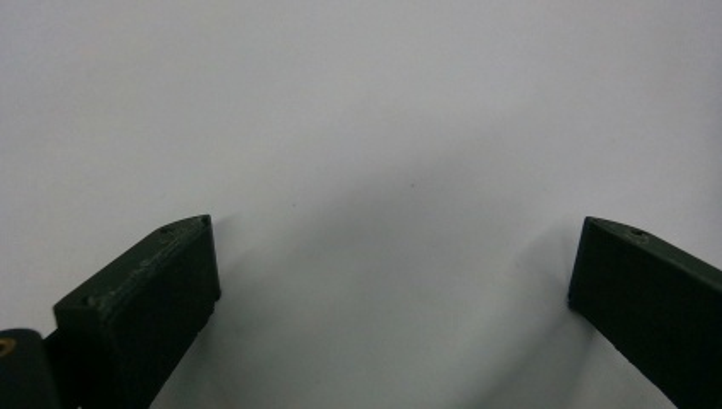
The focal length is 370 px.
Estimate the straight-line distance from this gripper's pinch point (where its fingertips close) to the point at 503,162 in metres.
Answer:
0.041

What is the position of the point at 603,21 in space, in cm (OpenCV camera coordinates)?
(9.5, -7.2, 14.4)

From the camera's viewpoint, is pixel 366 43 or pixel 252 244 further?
pixel 366 43

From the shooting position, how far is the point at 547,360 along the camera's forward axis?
0.305 feet

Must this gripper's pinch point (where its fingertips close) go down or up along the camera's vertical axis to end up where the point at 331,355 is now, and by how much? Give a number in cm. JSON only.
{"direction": "down", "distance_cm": 3.1}

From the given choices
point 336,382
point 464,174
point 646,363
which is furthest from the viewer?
point 464,174

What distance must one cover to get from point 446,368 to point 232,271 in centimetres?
6.3

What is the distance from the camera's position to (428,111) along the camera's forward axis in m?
0.126

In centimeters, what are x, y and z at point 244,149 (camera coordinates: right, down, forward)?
(-3.8, -1.8, 12.1)

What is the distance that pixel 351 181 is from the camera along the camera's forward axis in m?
0.115

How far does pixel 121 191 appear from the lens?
0.115 m

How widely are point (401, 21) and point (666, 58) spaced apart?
0.325 feet

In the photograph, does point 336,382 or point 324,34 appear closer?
point 336,382

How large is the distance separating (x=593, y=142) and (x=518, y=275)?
0.178ft

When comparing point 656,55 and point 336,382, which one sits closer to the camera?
point 336,382

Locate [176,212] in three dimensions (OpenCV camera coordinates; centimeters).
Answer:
(-5.2, 0.2, 10.3)

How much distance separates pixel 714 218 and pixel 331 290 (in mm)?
113

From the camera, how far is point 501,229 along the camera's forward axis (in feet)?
0.352

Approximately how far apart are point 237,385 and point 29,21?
0.555 ft

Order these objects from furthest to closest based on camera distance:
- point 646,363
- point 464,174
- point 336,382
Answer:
point 464,174
point 336,382
point 646,363

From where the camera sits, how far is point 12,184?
0.117 meters

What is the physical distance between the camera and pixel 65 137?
0.410ft

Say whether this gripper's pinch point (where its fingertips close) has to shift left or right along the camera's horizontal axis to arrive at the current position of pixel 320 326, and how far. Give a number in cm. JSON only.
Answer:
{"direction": "left", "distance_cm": 2.0}

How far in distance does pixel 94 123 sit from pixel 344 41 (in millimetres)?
94

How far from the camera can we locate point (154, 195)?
4.52 inches

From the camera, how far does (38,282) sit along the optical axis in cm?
10.2

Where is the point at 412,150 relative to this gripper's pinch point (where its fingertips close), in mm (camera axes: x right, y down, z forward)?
(7, -25, 6)
